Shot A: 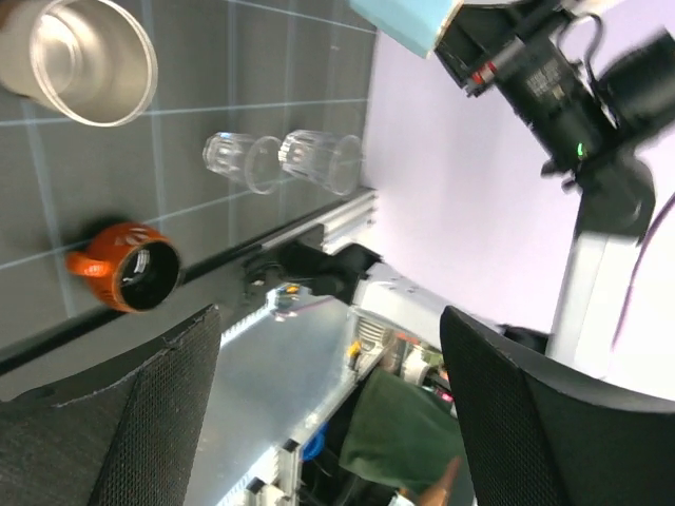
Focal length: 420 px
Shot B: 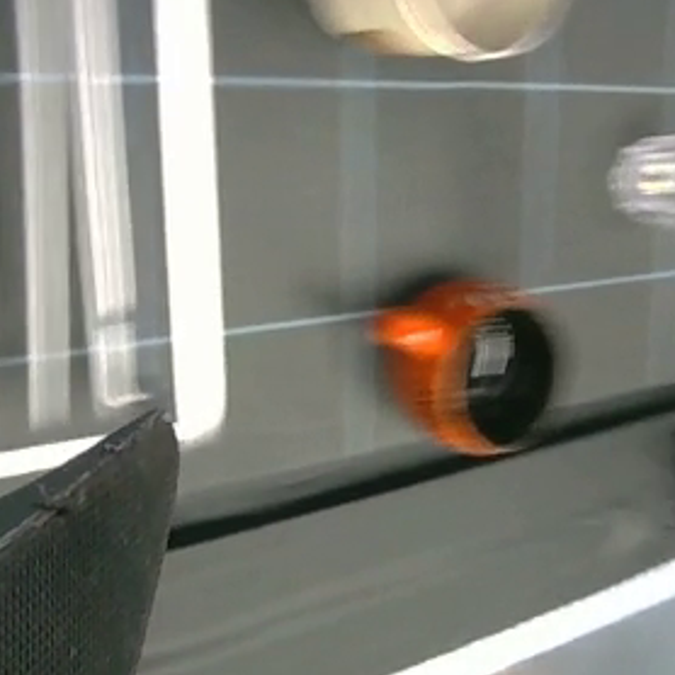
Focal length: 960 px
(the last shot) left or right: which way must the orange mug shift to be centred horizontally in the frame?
Left.
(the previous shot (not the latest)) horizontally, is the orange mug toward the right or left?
Left.
